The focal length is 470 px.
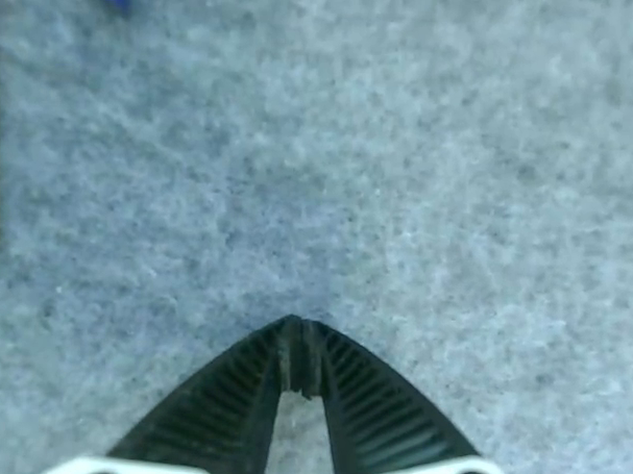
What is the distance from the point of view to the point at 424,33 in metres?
0.10

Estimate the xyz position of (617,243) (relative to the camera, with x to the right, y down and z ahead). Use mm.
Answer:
(72, 1, 110)

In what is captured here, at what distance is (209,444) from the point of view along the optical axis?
0.254 feet

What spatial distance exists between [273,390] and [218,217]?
41mm

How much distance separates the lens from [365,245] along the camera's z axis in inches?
4.35

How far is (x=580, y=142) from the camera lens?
106mm

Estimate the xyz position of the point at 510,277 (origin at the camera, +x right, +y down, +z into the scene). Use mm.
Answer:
(47, 10, 112)

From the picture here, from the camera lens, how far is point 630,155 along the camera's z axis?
0.347ft

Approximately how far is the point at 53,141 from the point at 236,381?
67 mm

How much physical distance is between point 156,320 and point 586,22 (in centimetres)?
11.9

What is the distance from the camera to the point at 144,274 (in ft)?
0.37

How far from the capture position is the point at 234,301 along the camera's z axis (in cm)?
11.3

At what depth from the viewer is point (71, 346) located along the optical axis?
115mm

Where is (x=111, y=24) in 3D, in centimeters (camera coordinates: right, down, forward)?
(-4.4, -4.5, 10.2)

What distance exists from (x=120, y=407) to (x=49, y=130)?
0.07 meters

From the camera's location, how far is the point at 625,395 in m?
0.12

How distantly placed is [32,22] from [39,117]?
20 millimetres

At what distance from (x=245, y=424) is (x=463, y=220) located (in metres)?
0.07
